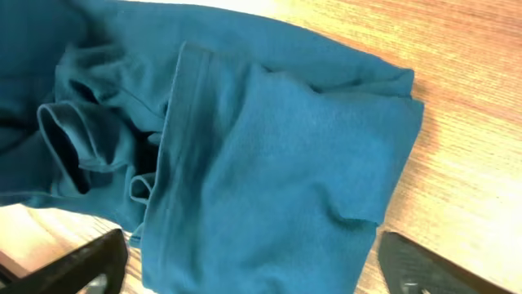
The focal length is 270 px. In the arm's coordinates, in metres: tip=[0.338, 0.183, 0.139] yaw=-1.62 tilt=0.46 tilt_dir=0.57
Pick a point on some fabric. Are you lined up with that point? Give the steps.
Fabric: pixel (204, 126)
Going straight down, the gripper lands at: (300, 182)
Offset right in the image ~ -0.075 m
Offset up in the image ~ 0.042 m
Image right, in the arm's axes = (cos(yaw), sin(yaw)) = (cos(-1.62), sin(-1.62)) = (-0.049, -0.999)
Image up, in the arm's axes = (-sin(yaw), cos(yaw)) = (0.999, -0.049)
Move = offset right * image right + offset up * image up = -0.075 * (-0.049, -0.999) + 0.042 * (0.999, -0.049) = (0.046, 0.073) m
New position = tip + move = (0.338, 0.183) + (0.046, 0.073) = (0.384, 0.256) m
Distance to move = sqrt(0.046**2 + 0.073**2) = 0.086 m
Lined up (within 0.02 m)? 0.086 >= 0.02, so no
